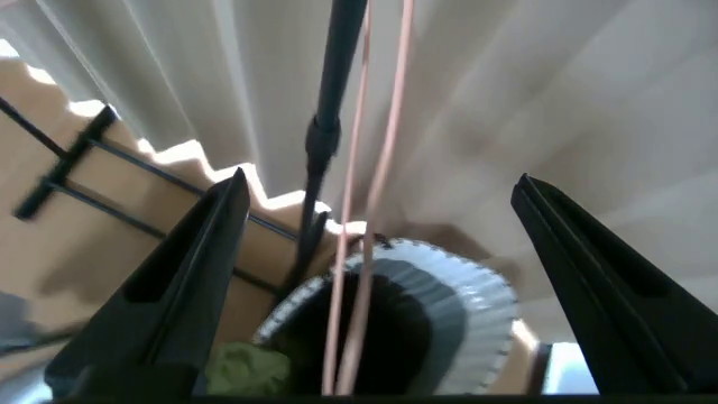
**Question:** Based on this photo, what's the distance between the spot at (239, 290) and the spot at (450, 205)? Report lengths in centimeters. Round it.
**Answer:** 68 cm

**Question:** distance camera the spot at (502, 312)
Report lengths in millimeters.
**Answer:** 722 mm

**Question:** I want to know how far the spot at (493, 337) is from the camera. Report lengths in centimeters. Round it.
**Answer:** 72 cm

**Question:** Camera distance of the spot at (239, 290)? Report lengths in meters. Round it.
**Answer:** 1.04 m

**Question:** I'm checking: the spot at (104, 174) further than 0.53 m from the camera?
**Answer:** Yes

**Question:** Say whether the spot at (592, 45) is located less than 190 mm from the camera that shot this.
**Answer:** No

